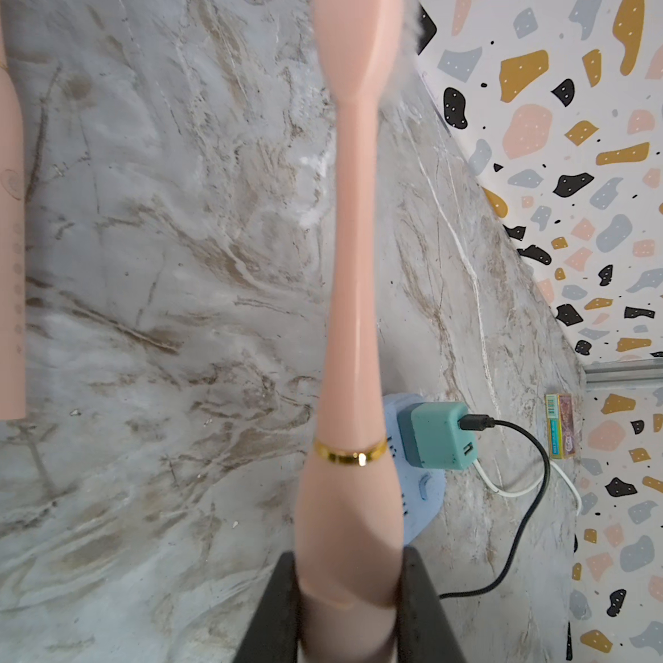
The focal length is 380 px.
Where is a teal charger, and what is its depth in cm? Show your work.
Location: (441, 447)
Endpoints: (402, 444), (468, 431)
Size in the image = √((468 - 402)² + (444 - 431)²) = 67 px
Actual size ≈ 4.8 cm
Distance = focal length · actual size / size in the image = 380 · 4.8 / 67 = 27.2 cm
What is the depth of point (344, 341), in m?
0.070
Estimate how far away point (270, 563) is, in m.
0.237
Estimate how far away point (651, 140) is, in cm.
42.3
